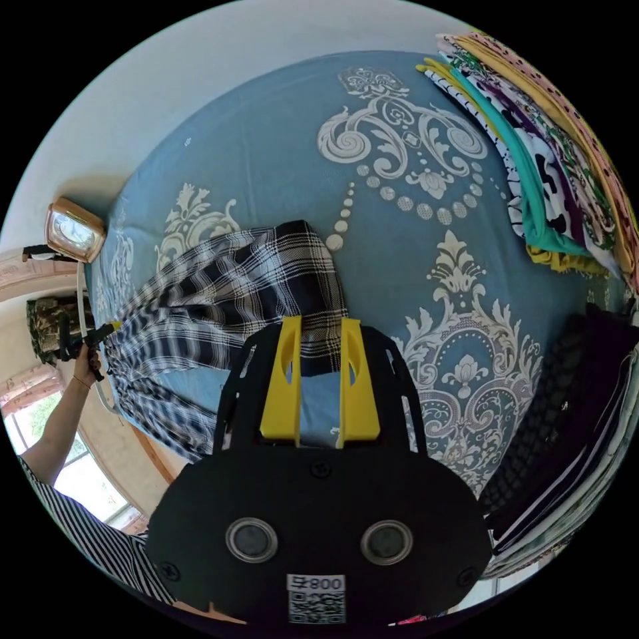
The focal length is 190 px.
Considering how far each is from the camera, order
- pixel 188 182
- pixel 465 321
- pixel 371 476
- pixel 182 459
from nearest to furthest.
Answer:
pixel 371 476 → pixel 465 321 → pixel 188 182 → pixel 182 459

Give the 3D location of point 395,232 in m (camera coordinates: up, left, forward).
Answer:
(0.099, -0.082, 0.174)

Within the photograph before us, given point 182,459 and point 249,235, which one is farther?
point 182,459

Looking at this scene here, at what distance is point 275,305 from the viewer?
21.9 centimetres

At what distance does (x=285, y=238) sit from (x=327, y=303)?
8.3 centimetres

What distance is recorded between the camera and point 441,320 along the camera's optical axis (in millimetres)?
174

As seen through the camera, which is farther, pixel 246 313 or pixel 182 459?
pixel 182 459

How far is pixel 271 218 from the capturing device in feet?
0.681

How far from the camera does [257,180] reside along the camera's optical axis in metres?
0.202

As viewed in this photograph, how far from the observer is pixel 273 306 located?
221 mm

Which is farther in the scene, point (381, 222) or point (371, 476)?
point (381, 222)

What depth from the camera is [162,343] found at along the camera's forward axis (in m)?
0.312

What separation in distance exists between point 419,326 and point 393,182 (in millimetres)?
163

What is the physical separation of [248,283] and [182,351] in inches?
8.04

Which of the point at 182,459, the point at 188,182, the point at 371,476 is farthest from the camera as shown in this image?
the point at 182,459

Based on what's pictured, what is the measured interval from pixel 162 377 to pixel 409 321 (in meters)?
0.512

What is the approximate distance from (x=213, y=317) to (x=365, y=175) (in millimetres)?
277

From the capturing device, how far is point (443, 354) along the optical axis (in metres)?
0.179

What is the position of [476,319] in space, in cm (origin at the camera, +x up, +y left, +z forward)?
(0.7, -17.4, 16.2)

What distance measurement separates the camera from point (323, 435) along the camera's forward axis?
9.48 inches

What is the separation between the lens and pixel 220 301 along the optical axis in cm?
24.1

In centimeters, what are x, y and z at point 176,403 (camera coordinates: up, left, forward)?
(-17.4, 32.1, 33.5)

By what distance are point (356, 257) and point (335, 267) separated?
25 millimetres
